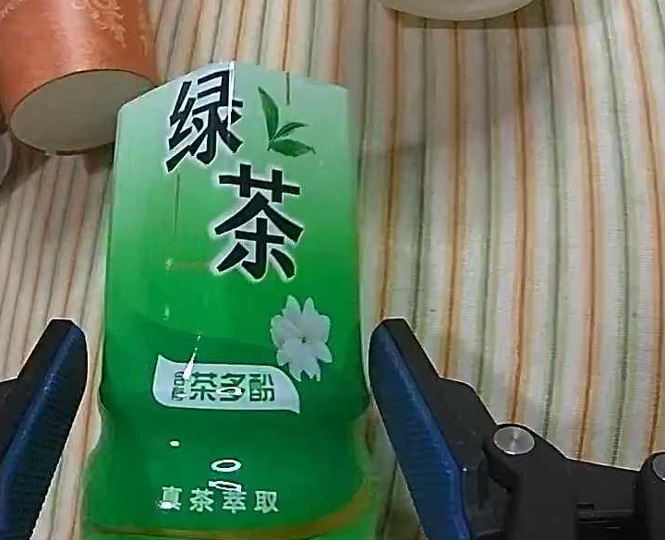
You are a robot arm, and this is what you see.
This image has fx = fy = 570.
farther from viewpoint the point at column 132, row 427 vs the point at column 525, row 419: point at column 525, row 419
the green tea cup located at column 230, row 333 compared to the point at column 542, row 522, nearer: point at column 542, row 522
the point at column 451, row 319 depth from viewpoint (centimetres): 14
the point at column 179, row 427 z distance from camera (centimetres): 10
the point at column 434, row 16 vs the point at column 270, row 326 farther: point at column 434, row 16
